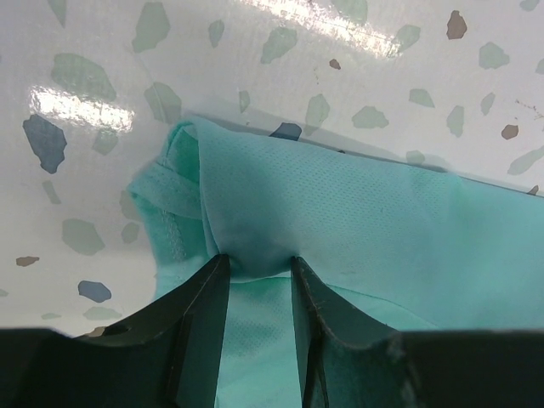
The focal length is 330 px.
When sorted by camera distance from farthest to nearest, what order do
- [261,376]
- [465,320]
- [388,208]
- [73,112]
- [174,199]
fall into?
[465,320]
[261,376]
[388,208]
[174,199]
[73,112]

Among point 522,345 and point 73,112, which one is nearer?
point 522,345

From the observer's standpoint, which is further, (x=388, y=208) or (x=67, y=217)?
(x=388, y=208)

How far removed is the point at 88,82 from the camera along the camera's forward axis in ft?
0.369

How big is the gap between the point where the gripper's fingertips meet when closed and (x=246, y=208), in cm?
2.4

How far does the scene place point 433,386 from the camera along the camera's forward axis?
3.0 cm

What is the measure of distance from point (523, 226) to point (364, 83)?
145 mm

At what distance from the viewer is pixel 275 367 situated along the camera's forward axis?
0.194 m

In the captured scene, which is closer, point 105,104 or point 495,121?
point 105,104

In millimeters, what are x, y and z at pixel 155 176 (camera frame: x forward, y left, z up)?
(133, 49, 12)

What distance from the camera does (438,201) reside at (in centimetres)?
17.6

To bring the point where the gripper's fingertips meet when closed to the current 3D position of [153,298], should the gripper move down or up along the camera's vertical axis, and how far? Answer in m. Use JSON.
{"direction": "down", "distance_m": 0.022}

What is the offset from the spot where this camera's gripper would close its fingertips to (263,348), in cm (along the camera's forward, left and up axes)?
(2.9, 0.0, -5.2)

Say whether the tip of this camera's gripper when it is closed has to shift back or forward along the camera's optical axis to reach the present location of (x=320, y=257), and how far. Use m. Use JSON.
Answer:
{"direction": "forward", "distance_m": 0.022}

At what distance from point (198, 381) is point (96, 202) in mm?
87

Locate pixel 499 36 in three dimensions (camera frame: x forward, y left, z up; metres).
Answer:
(0.138, -0.093, 0.071)

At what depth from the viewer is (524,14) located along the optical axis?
0.135 metres

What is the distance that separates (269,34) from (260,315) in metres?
0.130

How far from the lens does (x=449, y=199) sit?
0.177m

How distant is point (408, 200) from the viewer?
0.171 metres

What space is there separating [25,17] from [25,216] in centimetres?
7.3

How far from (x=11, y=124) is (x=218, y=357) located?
109 millimetres

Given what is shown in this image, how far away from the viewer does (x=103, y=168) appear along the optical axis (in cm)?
12.8

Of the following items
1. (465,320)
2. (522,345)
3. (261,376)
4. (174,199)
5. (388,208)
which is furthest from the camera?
(465,320)

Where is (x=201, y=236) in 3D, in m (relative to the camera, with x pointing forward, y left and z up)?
(0.153, 0.035, -0.014)

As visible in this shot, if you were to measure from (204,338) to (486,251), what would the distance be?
0.189 metres

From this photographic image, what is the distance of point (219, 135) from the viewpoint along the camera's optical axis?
0.127 meters
